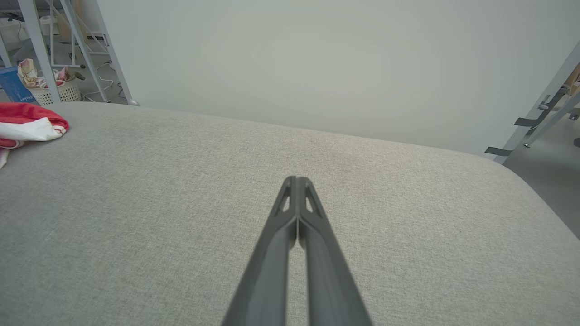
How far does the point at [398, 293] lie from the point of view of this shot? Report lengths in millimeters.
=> About 205 mm.
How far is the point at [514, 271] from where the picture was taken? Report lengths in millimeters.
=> About 230 mm.
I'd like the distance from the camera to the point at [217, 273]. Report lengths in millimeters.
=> About 210 mm.
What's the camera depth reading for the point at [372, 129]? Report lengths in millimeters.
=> About 626 mm.
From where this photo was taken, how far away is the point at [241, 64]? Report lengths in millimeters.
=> About 607 mm.
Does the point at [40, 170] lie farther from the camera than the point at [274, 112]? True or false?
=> False.
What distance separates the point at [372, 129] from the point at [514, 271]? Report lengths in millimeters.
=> About 450 mm.
